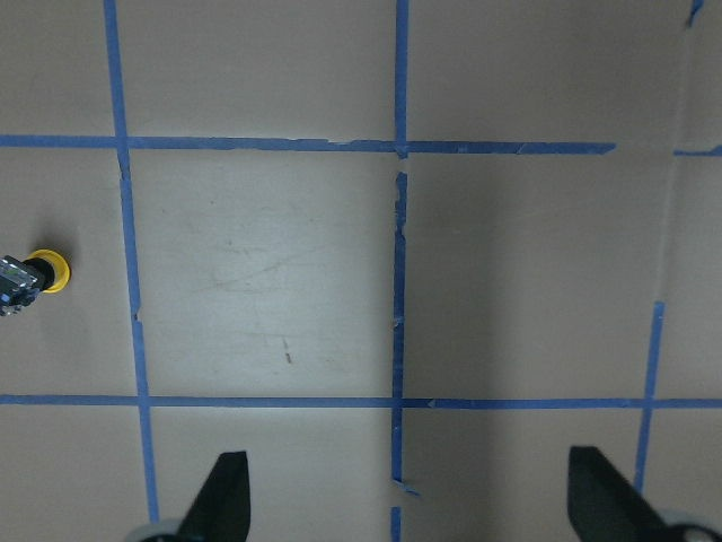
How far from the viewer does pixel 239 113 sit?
44.5 cm

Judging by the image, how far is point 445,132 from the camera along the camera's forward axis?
45.0cm

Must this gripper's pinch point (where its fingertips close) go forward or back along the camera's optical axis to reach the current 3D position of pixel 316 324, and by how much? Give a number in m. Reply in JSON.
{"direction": "forward", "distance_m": 0.324}

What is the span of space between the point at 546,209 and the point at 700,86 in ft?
0.533

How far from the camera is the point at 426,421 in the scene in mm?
506

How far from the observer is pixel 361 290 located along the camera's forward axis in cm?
47.8

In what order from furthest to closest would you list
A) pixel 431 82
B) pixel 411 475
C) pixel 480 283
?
pixel 411 475
pixel 480 283
pixel 431 82

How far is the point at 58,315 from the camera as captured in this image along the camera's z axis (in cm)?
48.0

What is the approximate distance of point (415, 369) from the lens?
0.494m

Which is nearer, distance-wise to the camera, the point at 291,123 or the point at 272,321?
the point at 291,123

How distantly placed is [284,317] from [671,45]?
0.407 m

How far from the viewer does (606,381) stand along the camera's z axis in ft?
1.635

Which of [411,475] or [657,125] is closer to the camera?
[657,125]

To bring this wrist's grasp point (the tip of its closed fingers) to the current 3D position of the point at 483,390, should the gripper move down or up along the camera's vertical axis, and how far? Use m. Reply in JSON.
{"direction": "down", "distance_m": 0.054}

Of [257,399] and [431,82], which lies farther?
[257,399]

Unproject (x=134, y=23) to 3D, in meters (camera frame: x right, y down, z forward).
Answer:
(-0.189, -0.206, 0.430)

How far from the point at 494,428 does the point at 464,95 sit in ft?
1.020

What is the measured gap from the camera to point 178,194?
459mm

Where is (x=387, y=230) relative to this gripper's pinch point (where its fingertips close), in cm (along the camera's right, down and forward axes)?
(0.8, -9.5, 30.7)

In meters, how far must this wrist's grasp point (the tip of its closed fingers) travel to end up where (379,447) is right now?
0.368

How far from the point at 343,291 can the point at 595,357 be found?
245 millimetres

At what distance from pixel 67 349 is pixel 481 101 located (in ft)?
1.433

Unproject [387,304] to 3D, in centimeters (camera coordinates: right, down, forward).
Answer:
(2.1, 2.9, 48.1)

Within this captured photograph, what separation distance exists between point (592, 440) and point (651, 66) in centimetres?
34.7

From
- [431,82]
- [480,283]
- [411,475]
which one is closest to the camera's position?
[431,82]

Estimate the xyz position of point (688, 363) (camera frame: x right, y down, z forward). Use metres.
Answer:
(0.308, 0.085, 0.496)

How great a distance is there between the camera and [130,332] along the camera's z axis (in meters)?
0.484
